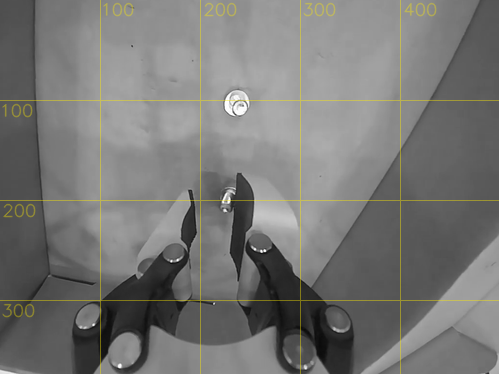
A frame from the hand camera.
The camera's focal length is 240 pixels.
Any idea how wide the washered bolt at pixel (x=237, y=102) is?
1.4 centimeters
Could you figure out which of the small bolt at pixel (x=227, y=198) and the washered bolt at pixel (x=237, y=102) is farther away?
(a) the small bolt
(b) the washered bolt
(a)
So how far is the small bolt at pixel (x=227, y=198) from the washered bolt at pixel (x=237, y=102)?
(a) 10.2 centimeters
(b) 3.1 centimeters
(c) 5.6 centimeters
(c)
